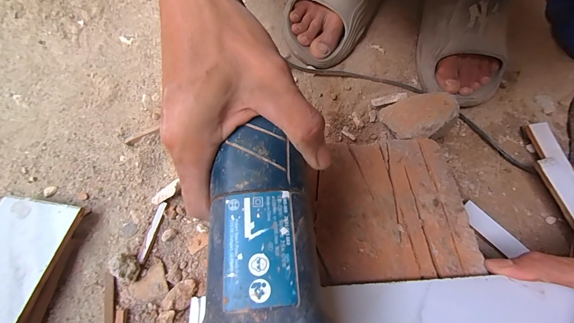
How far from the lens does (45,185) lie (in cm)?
31.8

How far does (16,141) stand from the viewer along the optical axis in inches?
13.19

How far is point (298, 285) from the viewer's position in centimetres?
13.0

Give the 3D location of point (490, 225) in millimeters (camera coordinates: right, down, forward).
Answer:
(239, 75, 314)

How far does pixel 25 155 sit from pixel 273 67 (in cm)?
36.6

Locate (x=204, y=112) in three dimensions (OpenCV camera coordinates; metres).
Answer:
(-0.045, -0.027, 0.147)

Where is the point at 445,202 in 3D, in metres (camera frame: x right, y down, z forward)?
(0.149, 0.039, 0.252)

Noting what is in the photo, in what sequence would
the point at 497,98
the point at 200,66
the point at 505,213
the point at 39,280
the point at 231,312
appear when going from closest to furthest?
the point at 231,312 < the point at 200,66 < the point at 39,280 < the point at 505,213 < the point at 497,98

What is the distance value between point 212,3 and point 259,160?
0.092 m

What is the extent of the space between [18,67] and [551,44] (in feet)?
2.664

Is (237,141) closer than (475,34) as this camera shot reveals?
Yes

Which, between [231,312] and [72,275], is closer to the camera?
[231,312]

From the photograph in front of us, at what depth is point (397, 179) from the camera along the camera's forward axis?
261mm

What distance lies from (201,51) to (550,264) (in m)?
0.291

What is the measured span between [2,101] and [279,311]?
452mm

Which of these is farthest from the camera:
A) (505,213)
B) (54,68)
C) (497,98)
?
(497,98)

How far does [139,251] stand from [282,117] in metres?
0.239

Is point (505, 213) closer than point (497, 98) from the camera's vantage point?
Yes

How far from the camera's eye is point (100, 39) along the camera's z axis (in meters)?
0.381

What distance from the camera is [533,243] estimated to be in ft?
1.022

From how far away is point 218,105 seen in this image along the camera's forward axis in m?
0.149

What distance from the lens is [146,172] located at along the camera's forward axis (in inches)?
13.06

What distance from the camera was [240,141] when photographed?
15.8cm
